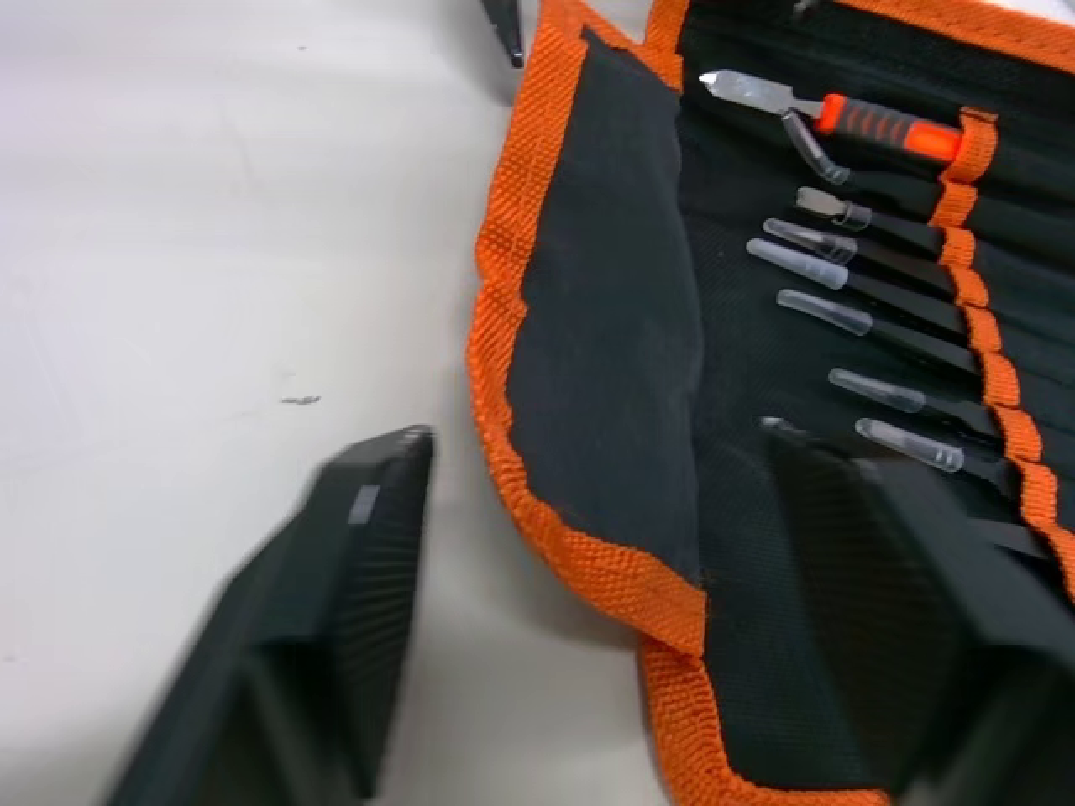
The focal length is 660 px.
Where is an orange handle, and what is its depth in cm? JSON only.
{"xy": [894, 130], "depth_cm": 17.1}
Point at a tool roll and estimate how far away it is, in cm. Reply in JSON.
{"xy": [635, 345], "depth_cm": 13.1}
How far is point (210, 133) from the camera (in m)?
0.140
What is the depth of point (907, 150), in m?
0.172
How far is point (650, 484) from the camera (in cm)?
11.8
